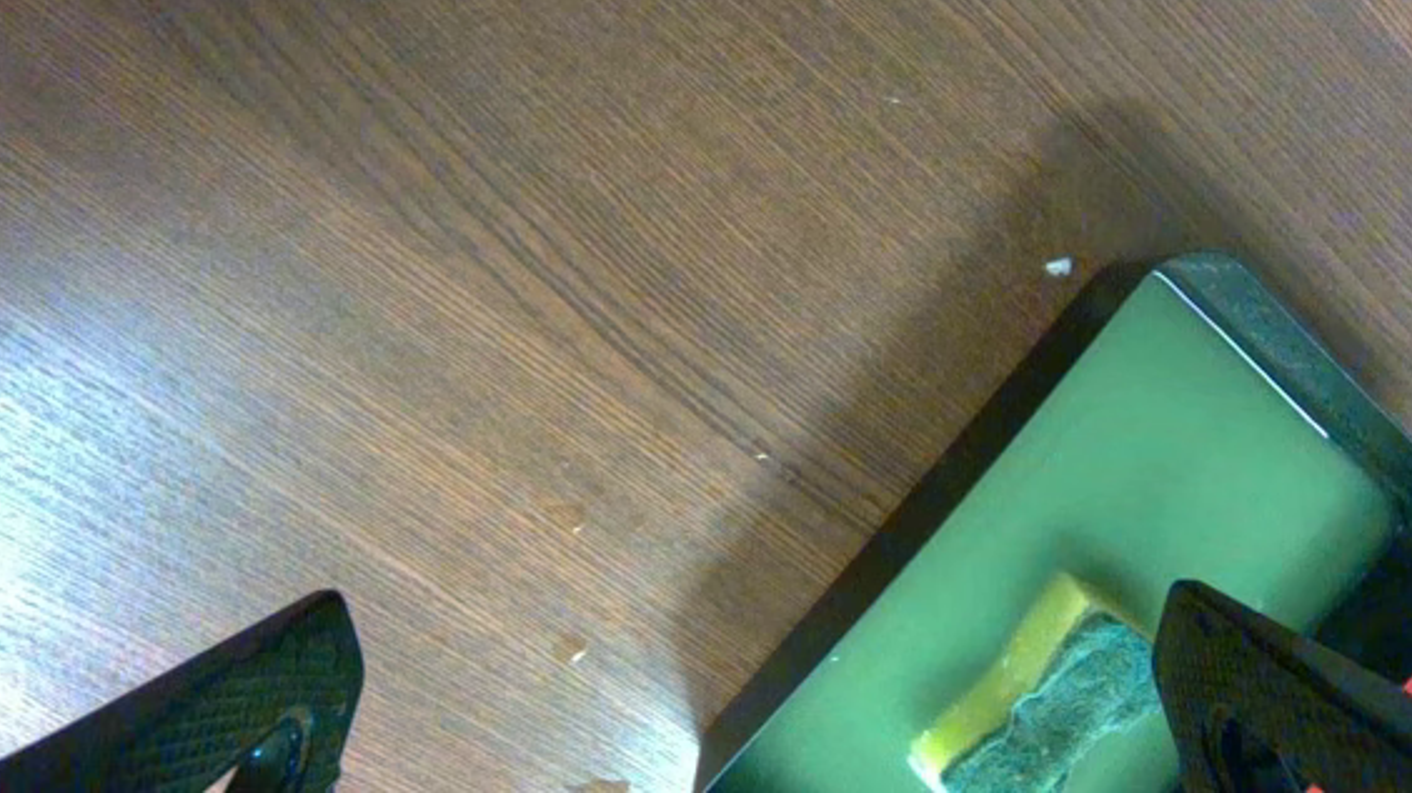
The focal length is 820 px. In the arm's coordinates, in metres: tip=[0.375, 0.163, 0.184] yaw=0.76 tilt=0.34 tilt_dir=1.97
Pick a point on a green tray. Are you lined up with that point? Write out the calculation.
Green tray: pixel (762, 719)
Going straight down, the gripper lands at: (694, 362)
Gap right in the picture ≈ 0.022 m
Gap up in the picture ≈ -0.123 m
Picture right, in the arm's axes = (cos(yaw), sin(yaw)) = (cos(0.76), sin(0.76)) = (0.725, 0.689)
Picture up, in the arm's axes = (-sin(yaw), cos(yaw)) = (-0.689, 0.725)
Move = gap right · picture right + gap up · picture up = 0.022 · (0.725, 0.689) + (-0.123) · (-0.689, 0.725) = (0.101, -0.074) m
New position = tip + move = (0.375, 0.163) + (0.101, -0.074) = (0.476, 0.089) m
Distance to move = √(0.101² + (-0.074)²) = 0.125 m
Lined up (within 0.02 m)? 0.125 ≥ 0.02, so no
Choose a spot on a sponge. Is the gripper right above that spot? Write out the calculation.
Sponge: pixel (1047, 699)
Going straight down, the gripper lands at: (694, 362)
Gap right in the picture ≈ 0.127 m
Gap up in the picture ≈ -0.121 m
Picture right, in the arm's axes = (cos(yaw), sin(yaw)) = (cos(0.76), sin(0.76)) = (0.725, 0.689)
Picture up, in the arm's axes = (-sin(yaw), cos(yaw)) = (-0.689, 0.725)
Move = gap right · picture right + gap up · picture up = 0.127 · (0.725, 0.689) + (-0.121) · (-0.689, 0.725) = (0.175, 0.000) m
New position = tip + move = (0.375, 0.163) + (0.175, 0.000) = (0.550, 0.163) m
Distance to move = √(0.175² + 0.000²) = 0.175 m
Lined up (within 0.02 m)? 0.175 ≥ 0.02, so no
